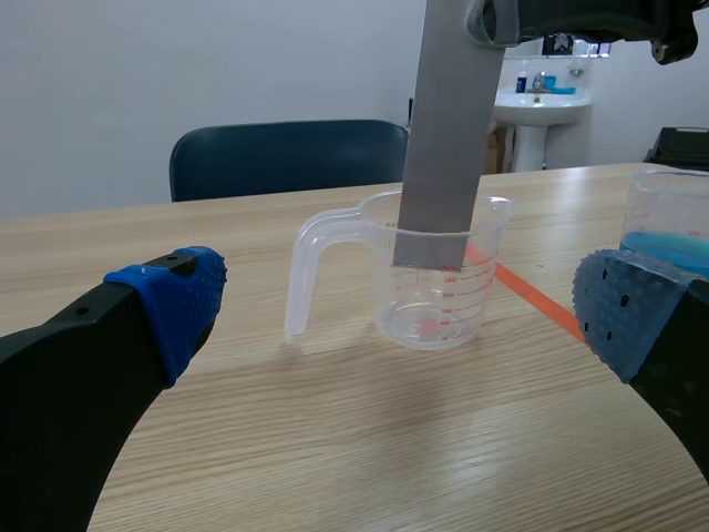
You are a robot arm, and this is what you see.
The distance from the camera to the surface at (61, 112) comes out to 127 cm.
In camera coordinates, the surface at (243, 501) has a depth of 19 cm.
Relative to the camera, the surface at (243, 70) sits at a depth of 144 cm.
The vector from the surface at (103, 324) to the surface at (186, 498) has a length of 15 cm.
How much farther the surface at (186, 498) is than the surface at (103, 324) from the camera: 11 cm.
